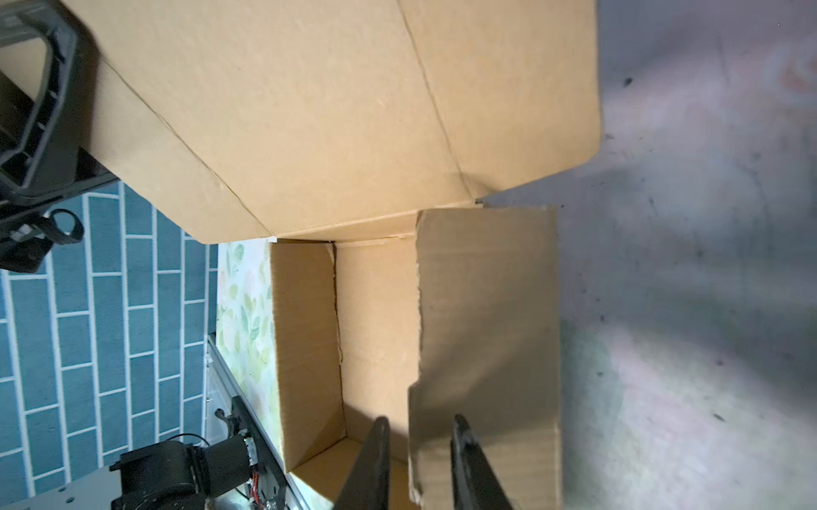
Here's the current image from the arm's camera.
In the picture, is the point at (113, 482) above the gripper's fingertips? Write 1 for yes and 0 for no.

0

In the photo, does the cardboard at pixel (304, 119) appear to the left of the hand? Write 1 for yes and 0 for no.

1

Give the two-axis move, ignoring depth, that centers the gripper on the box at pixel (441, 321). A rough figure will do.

0.01m right and 0.03m up

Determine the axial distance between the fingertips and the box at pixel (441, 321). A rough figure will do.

0.01m

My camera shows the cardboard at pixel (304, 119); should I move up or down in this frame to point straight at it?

up

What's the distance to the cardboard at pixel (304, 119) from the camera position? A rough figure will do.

0.11m

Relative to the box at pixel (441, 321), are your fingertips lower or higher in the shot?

lower

